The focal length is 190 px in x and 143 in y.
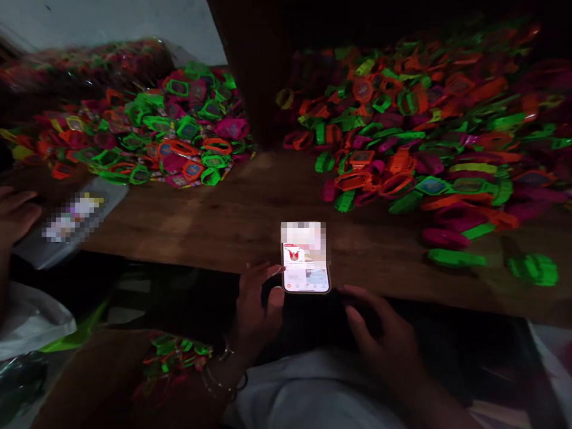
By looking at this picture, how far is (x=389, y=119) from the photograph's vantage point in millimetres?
433

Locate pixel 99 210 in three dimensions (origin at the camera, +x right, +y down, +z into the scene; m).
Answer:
(-0.429, -0.011, 0.396)

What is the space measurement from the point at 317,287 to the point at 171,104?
55.7 cm

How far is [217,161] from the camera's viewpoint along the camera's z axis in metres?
0.366

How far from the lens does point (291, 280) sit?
11.57 inches

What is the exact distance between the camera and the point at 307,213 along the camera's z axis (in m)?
0.361

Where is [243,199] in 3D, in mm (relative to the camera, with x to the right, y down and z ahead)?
(-90, -41, 385)

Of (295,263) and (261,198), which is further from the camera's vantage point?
(261,198)

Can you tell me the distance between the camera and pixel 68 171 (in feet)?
1.533

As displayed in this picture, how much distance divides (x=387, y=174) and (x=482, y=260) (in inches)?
8.42

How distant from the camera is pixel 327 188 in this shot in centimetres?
35.8

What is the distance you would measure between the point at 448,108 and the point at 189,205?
1.895ft

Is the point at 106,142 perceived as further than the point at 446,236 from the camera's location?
Yes

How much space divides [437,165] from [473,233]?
0.149 m

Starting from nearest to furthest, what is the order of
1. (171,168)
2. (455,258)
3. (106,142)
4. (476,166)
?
(455,258)
(476,166)
(171,168)
(106,142)

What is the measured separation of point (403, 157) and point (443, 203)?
11.6cm

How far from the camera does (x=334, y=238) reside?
1.097ft

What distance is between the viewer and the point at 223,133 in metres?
0.365

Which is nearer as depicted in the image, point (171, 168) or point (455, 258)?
point (455, 258)

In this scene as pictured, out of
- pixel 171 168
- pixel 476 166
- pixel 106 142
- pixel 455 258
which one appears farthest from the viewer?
pixel 106 142

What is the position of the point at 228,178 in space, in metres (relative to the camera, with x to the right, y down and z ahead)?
(-0.131, -0.108, 0.416)

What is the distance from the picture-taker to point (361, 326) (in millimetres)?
233

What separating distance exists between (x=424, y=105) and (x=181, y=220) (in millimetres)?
570
